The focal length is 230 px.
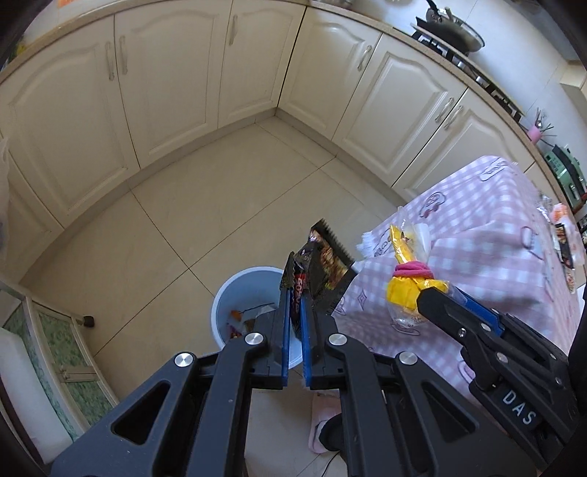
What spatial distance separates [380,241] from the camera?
1.583 feet

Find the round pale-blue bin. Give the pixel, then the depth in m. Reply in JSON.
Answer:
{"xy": [253, 294], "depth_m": 0.638}

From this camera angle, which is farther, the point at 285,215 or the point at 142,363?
the point at 285,215

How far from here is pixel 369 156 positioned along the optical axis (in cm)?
106.6

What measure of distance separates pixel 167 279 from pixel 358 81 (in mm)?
1141

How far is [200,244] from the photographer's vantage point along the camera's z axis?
0.786m

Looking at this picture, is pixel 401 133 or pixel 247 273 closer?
pixel 247 273

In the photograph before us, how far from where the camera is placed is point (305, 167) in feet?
3.668

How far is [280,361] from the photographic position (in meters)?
0.071

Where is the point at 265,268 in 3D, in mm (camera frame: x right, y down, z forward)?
(-64, 69, 532)

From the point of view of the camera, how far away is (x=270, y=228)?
2.944ft

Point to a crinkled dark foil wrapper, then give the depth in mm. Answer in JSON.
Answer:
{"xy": [327, 266], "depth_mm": 157}

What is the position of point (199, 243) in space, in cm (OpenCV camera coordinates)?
(-34.5, 1.7, 78.8)

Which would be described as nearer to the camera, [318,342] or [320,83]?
[318,342]

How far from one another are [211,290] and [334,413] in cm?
57.0

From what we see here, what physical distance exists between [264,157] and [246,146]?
119 mm

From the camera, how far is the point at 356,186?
45.09 inches

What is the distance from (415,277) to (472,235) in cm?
12.9

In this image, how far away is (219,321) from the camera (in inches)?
20.13
